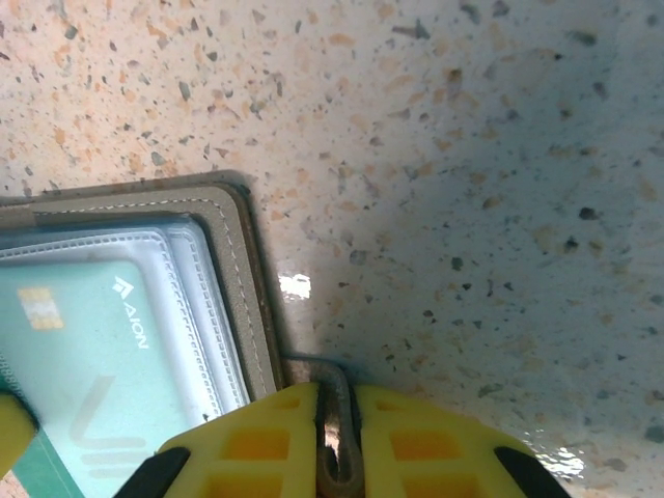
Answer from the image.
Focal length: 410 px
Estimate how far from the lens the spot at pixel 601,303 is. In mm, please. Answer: 66 mm or so.
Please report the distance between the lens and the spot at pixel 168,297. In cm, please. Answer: The depth is 9 cm.
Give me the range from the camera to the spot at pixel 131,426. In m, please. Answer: I'd estimate 0.11 m.
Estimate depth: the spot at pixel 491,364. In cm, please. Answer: About 8 cm from the camera.
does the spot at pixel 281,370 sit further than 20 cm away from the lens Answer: no
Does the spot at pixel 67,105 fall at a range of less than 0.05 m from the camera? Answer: no
